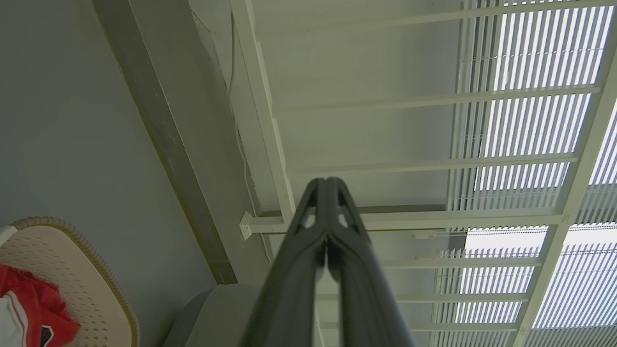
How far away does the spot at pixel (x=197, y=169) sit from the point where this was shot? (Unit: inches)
30.9 in from the camera.
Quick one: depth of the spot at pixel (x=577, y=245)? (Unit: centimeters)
The camera is 115.9 cm from the spot at pixel (x=577, y=245).
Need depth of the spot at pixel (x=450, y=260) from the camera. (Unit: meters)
1.104 m or so.
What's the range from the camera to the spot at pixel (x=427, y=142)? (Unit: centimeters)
Looks like 106.3 cm.
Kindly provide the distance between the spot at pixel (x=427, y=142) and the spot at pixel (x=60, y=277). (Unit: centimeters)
101.8 cm
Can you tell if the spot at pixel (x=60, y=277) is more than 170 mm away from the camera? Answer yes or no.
Yes
